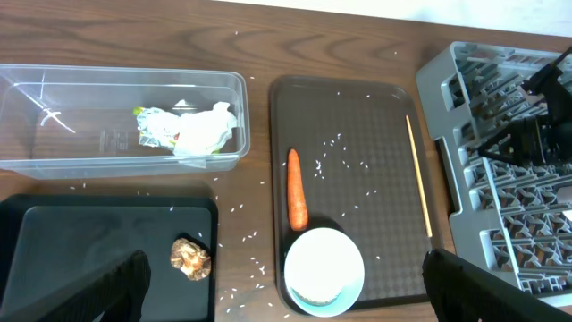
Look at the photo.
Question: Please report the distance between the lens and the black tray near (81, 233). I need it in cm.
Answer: Approximately 40.2 centimetres

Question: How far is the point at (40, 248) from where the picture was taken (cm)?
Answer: Approximately 38.6 centimetres

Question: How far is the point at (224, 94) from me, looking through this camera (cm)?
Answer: Approximately 46.2 centimetres

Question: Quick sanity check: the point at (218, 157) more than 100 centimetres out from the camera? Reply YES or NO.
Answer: NO

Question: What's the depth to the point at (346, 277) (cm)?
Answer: Approximately 43.9 centimetres

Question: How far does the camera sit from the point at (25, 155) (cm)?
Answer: Approximately 41.8 centimetres

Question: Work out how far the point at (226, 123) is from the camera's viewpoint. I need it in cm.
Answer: Approximately 46.9 centimetres

